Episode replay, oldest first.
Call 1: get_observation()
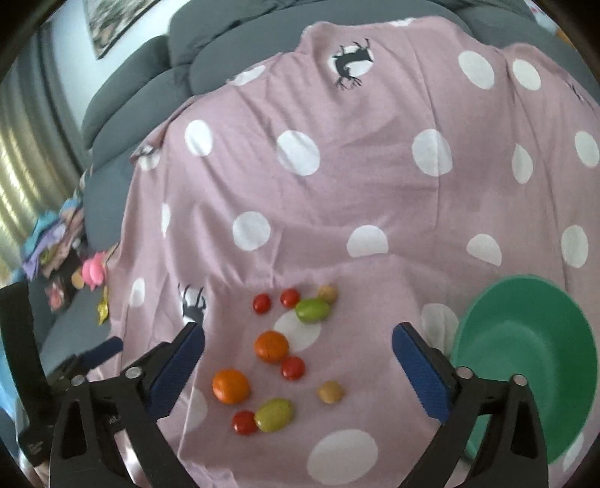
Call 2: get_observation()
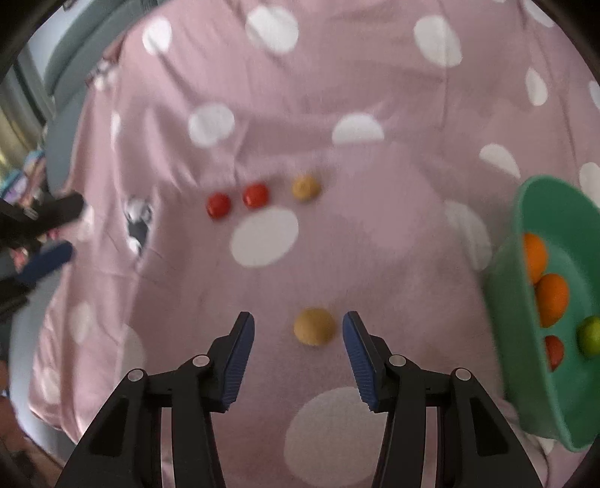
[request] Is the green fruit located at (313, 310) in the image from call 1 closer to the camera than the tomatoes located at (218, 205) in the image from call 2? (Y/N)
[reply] N
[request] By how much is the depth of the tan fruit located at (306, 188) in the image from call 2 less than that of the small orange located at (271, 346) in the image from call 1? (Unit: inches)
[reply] 1.9 in
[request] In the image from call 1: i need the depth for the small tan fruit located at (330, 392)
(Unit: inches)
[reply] About 8.2 in
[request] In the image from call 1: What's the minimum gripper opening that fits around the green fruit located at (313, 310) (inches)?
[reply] About 1.8 in
